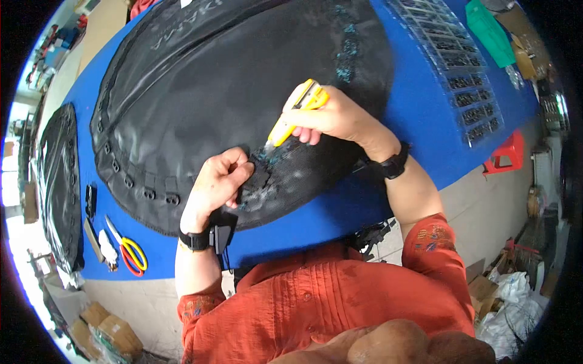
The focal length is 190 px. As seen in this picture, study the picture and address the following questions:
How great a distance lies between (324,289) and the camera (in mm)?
239

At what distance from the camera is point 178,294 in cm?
29.2

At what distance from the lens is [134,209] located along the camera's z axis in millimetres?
341

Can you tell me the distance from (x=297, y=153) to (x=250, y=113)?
11.6cm

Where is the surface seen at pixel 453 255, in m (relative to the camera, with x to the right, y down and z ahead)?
(0.239, 0.114, 0.174)

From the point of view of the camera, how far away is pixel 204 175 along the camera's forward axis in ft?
0.87

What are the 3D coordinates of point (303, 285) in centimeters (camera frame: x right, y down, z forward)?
(2.1, 16.8, 25.4)

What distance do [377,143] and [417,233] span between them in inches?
7.11

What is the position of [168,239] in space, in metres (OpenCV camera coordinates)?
(-0.275, 0.141, 0.340)

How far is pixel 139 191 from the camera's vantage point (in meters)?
0.34

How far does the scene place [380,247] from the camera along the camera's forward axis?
106.4cm

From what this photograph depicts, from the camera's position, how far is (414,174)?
25.1cm

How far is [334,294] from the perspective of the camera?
0.23 metres

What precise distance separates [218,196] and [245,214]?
8.9cm

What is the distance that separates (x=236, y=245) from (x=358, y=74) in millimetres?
432

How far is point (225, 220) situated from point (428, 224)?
375 mm

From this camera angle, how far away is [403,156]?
251 mm
